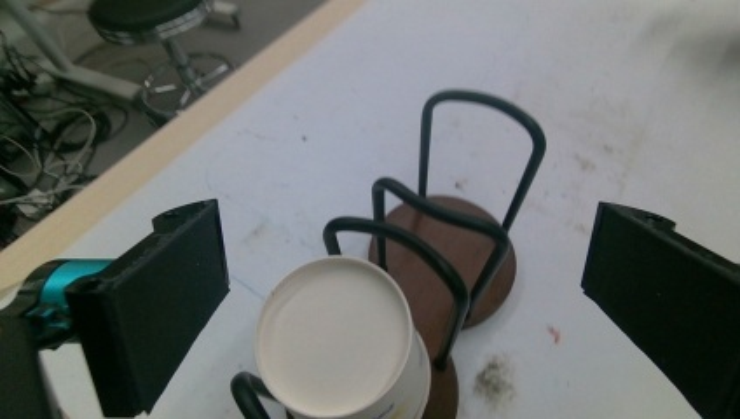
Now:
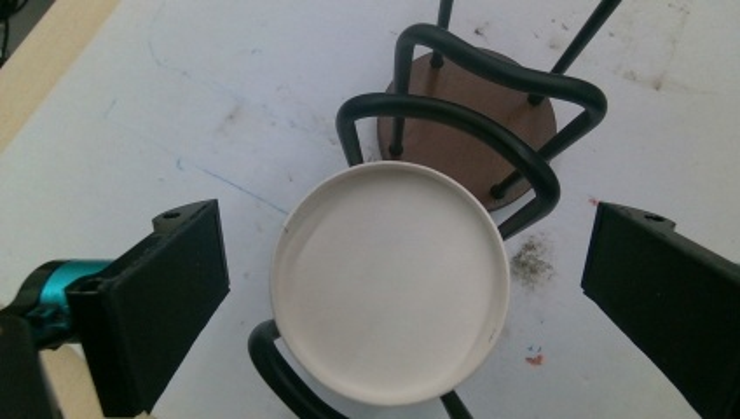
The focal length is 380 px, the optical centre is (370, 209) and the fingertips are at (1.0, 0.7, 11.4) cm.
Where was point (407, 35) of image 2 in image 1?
[377, 183]
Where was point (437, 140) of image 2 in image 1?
[415, 267]
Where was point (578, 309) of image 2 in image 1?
out of view
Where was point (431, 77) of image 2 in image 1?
[416, 218]
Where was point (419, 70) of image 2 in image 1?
[405, 212]
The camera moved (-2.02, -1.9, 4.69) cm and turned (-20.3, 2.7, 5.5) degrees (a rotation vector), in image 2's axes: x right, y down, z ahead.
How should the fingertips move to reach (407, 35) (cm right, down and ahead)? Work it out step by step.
In image 1: (377, 183)
Lens distortion: small
Without the rotation = (377, 183) rotated by (20.3, -2.7, -5.5) degrees = (349, 39)
Disparity in x = 349 - 407 = -58 px
Pixels from centre = 349 - 370 = -21 px
Depth = (focal length × move right - pixels from centre × move ahead) / disparity = (380 × (-2.02) - (-21) × 4.69) / (-58) = (-767.6 - (-98.49)) / (-58) = -669.11 / (-58) = 11.5 cm
Right of the camera = (x - centre x) × depth / focal length = (407 - 370) × 11.5 / 380 = 1.1 cm
Down from the camera = (y - centre y) × depth / focal length = (35 - 209) × 11.5 / 380 = -5.3 cm
From the fingertips = (right, down, depth) - fingertips = (1.1, -5.3, 11.5) - (1.0, 0.7, 11.4) = (0.1, -6.0, 0.1) cm
Between the fingers? no
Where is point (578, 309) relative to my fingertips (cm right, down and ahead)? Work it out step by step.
In image 1: out of view, so can't triangulate
Depth by eye ≈ 21.1 cm
Right of the camera ≈ 11.7 cm
Down from the camera ≈ 5.6 cm
From the fingertips = (right, down, depth) - fingertips = (11.7, 5.6, 21.1) - (1.0, 0.7, 11.4) = (10.7, 4.9, 9.7) cm
Between the fingers? no
